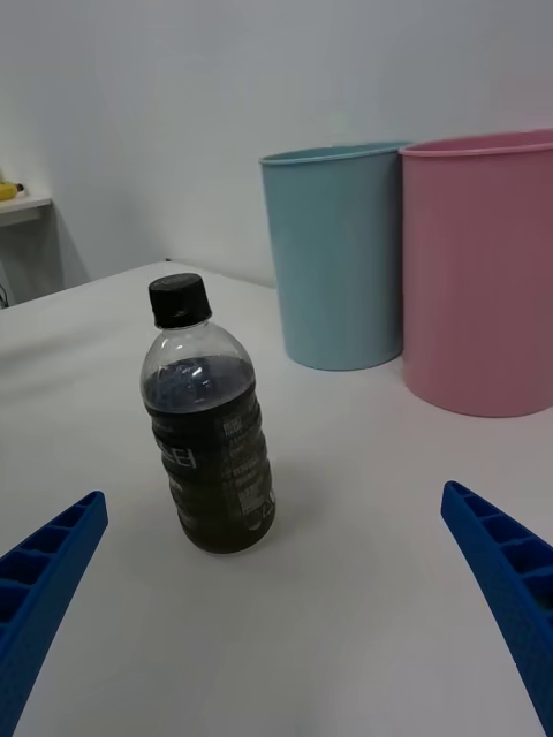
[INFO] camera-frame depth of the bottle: 25.1 centimetres
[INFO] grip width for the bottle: 6.4 centimetres
